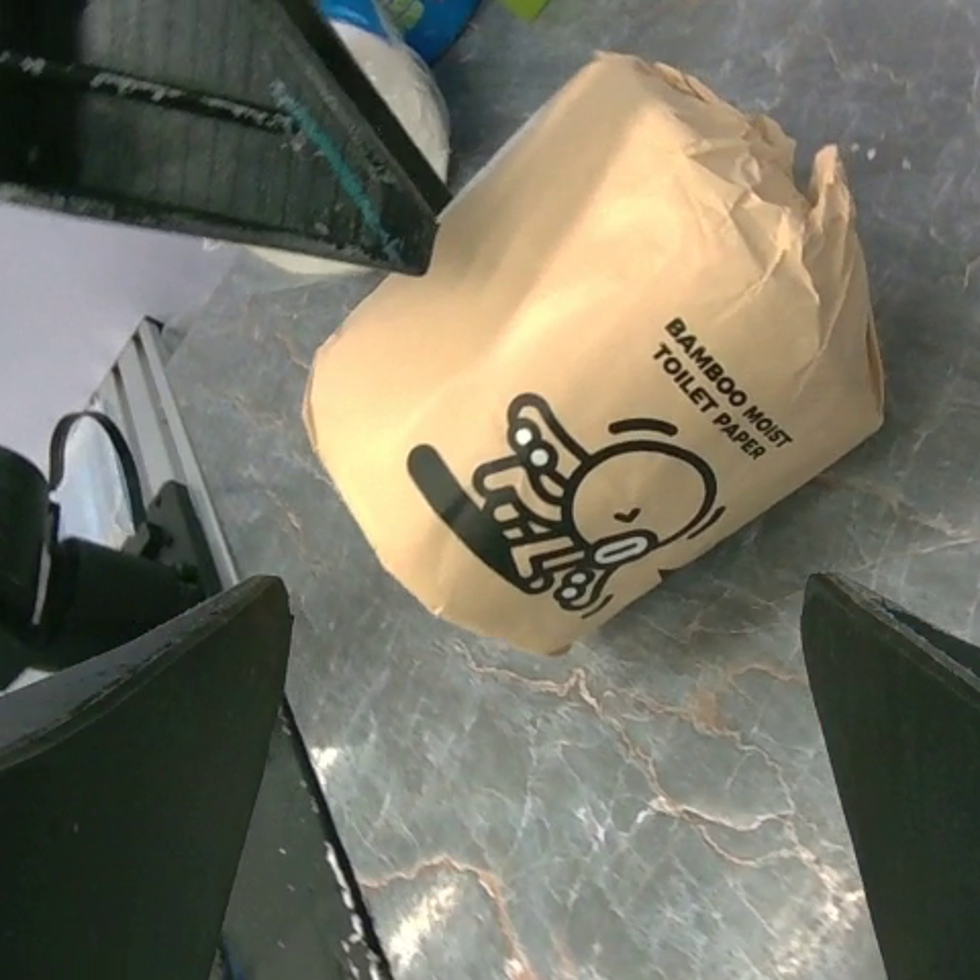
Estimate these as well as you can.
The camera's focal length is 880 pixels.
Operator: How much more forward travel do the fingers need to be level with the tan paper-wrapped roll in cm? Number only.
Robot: 5.1
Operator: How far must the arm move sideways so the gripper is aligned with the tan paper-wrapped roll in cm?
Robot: right by 0.8
